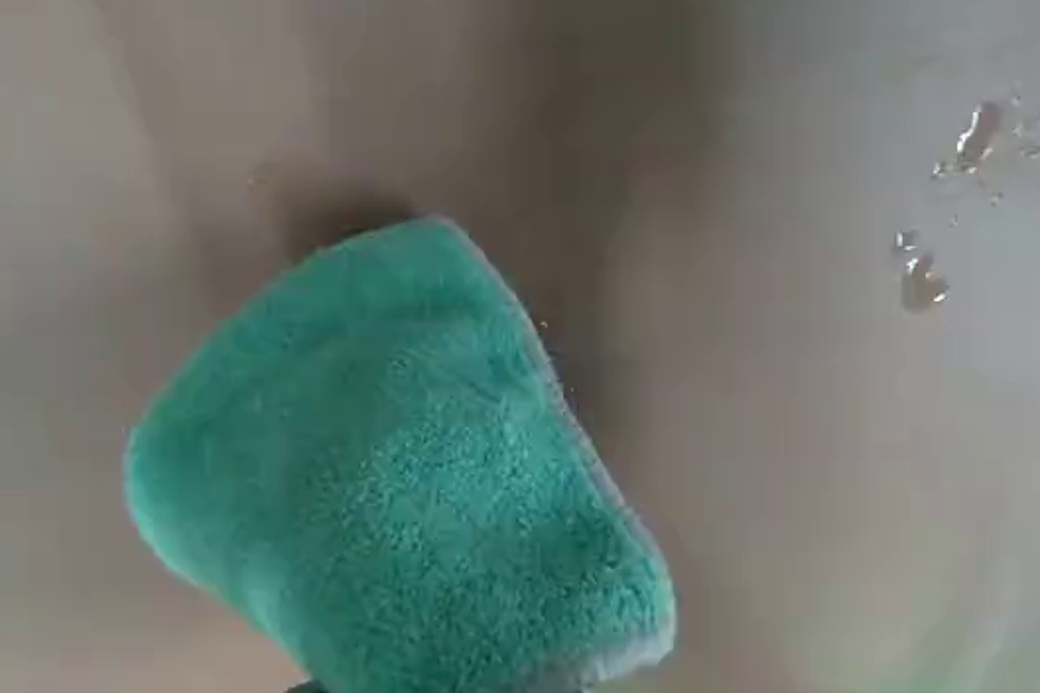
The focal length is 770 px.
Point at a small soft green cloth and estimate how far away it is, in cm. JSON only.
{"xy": [365, 467], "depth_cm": 12.6}
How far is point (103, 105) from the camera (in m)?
0.168
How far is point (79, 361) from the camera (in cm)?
19.4
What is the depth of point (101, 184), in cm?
17.6
